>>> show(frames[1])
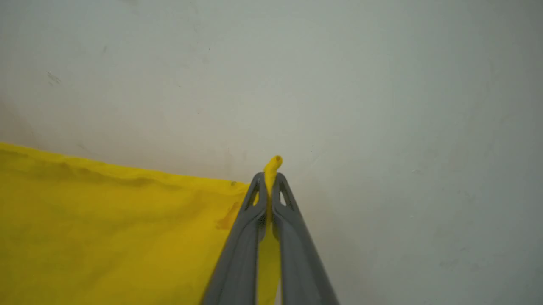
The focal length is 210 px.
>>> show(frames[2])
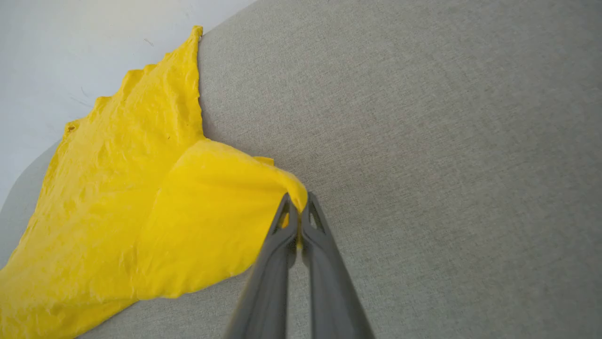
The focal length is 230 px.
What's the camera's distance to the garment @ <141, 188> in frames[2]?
About 0.220m
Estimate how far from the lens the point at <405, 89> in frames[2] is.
About 0.183m
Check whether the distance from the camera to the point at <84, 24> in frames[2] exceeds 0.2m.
Yep
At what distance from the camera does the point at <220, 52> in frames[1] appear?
About 0.170m
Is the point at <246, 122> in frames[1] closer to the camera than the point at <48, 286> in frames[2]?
Yep
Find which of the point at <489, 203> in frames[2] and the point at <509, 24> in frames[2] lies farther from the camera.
The point at <509, 24> in frames[2]
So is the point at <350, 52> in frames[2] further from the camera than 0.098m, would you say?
Yep
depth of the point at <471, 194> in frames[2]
About 0.143m
